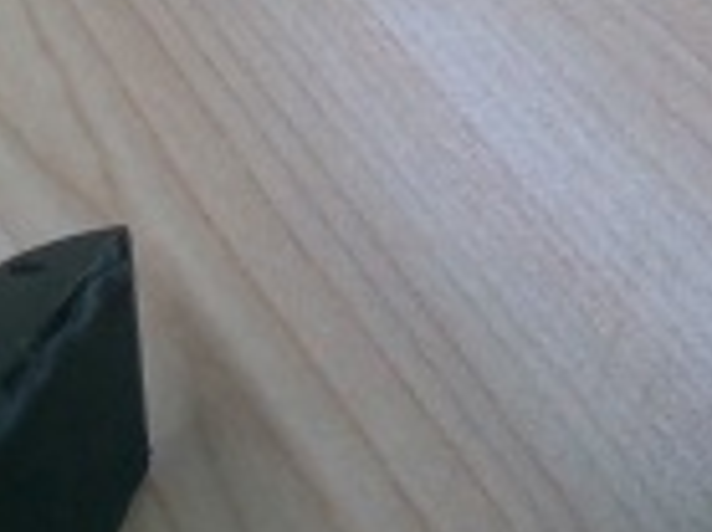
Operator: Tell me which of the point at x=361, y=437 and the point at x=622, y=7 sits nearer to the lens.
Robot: That would be the point at x=361, y=437.
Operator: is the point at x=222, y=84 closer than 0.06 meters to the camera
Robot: No.
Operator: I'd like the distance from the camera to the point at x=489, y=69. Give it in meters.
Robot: 0.128 meters, roughly.
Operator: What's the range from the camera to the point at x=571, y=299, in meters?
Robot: Depth: 0.114 meters.
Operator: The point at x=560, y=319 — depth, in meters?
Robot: It's 0.113 meters away.
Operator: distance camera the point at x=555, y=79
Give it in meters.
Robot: Its depth is about 0.127 meters.
